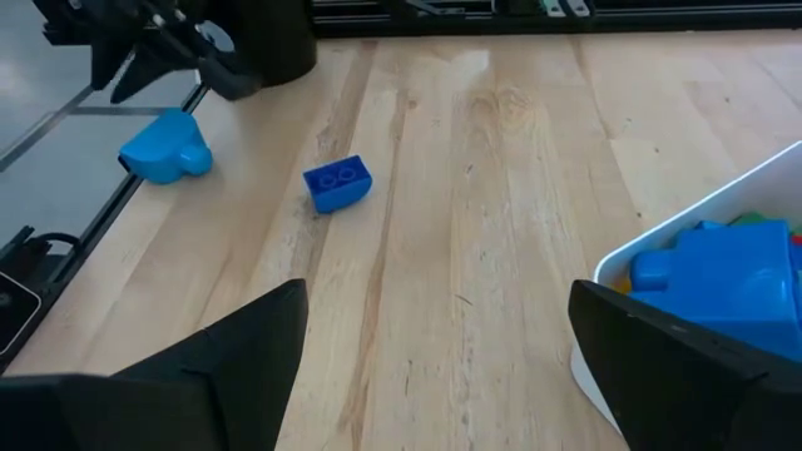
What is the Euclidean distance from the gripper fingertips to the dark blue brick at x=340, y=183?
My estimate: 22 centimeters.
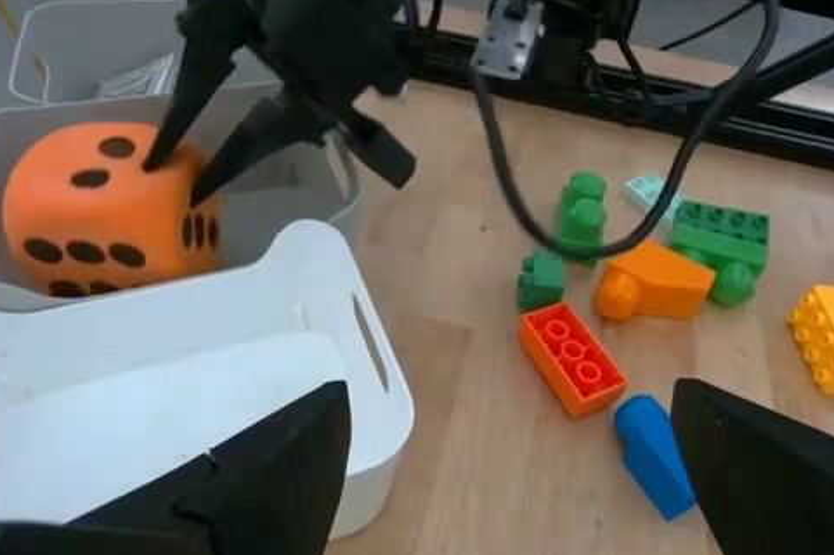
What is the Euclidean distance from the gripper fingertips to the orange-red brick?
My estimate: 21 centimeters.
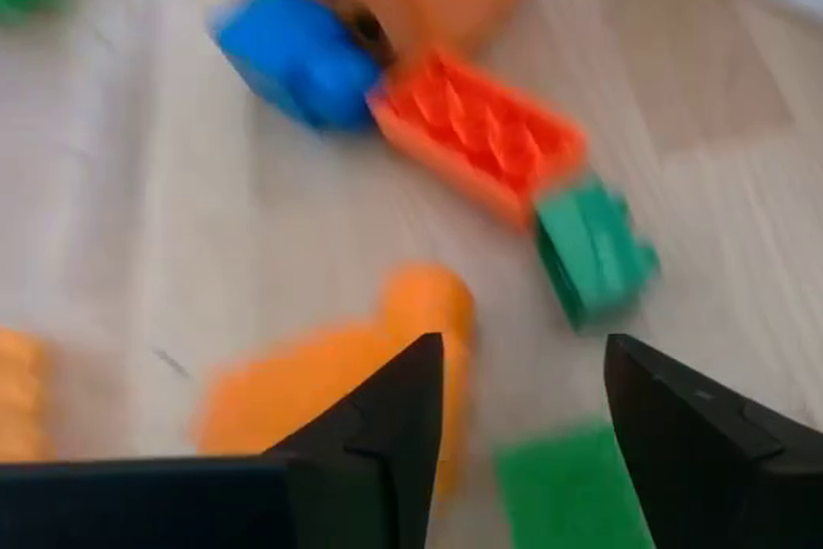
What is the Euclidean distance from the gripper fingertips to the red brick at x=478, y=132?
My estimate: 8 centimeters.
